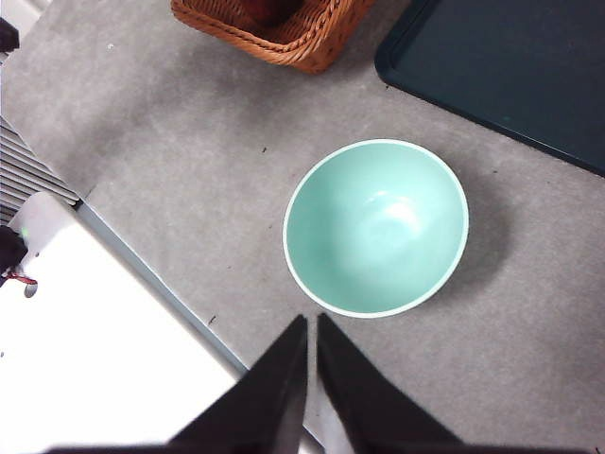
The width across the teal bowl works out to 0.12 meters.
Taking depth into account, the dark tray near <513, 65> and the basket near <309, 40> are 0.16 meters apart.
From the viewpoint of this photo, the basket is 0.33 meters away.
